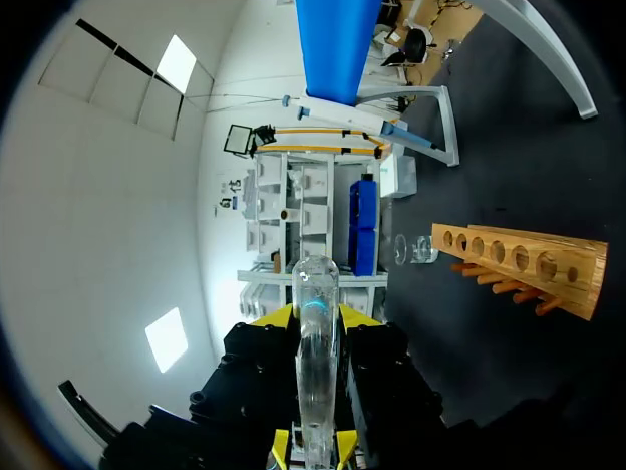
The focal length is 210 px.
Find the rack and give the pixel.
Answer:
[524,260]

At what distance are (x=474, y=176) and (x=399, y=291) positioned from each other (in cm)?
44.0

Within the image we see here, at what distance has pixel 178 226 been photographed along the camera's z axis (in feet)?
6.869

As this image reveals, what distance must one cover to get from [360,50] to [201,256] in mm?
2882

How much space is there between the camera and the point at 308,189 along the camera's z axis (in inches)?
71.40

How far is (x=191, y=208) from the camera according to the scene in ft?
7.692

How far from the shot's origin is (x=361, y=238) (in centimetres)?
182.7

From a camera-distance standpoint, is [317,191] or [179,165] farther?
[179,165]

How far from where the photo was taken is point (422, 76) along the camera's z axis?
4.909ft

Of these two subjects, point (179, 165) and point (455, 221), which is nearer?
point (455, 221)

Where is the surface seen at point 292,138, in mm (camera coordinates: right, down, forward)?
(-237, -1096, 2222)

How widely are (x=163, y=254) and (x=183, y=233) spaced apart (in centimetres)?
43.3

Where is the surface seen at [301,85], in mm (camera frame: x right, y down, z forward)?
(-156, -1882, 2200)

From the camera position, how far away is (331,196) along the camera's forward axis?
5.945 ft

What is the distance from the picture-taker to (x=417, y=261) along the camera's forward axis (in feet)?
1.293

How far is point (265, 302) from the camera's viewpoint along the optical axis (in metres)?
1.978

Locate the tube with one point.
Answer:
[315, 358]

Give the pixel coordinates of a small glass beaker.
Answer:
[413, 251]

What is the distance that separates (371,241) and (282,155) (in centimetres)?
110.9
